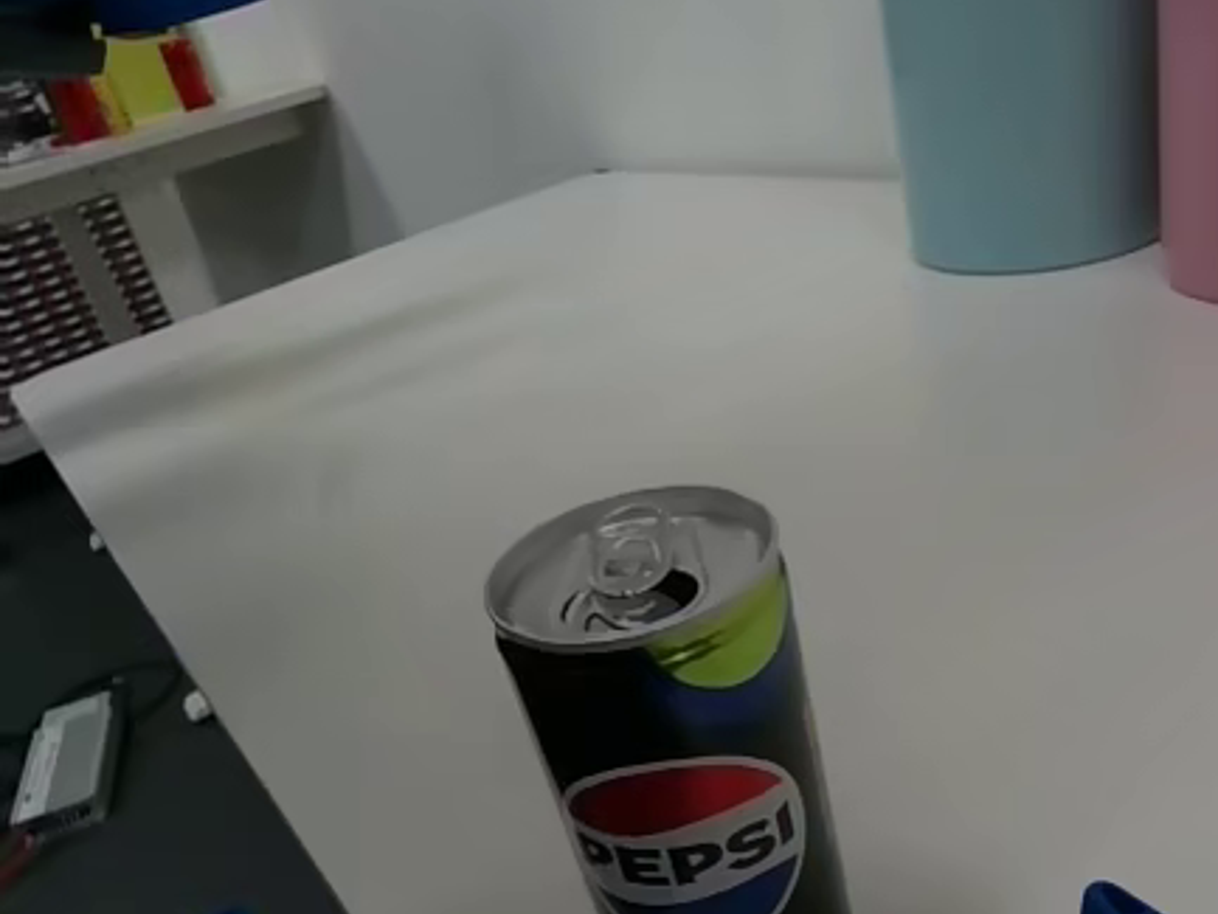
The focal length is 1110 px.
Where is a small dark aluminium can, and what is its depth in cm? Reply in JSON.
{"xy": [662, 679], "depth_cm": 17.5}
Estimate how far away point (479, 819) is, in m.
0.301
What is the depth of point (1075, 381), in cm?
45.7
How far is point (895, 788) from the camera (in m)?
0.276
